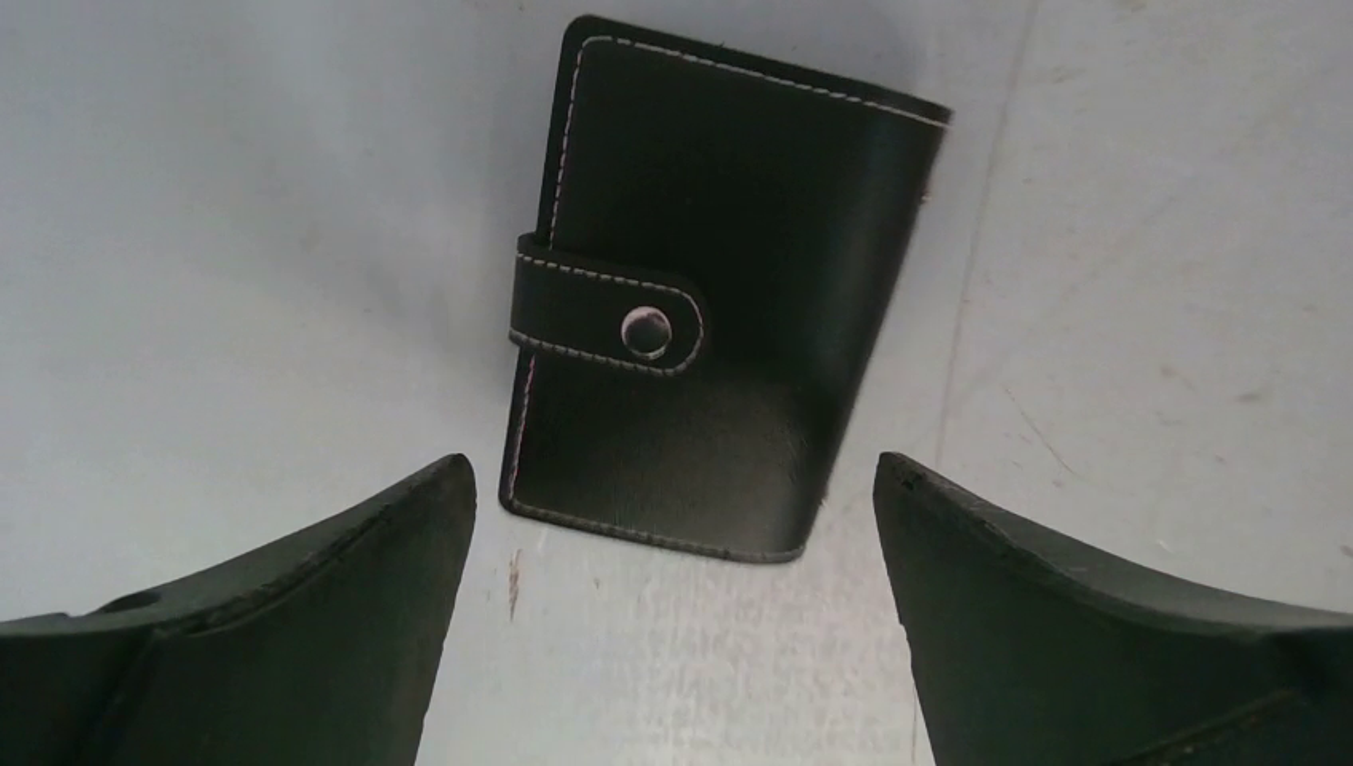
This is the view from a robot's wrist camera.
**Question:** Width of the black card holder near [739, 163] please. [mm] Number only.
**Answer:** 73

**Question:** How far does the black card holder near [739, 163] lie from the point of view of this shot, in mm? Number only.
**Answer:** 122

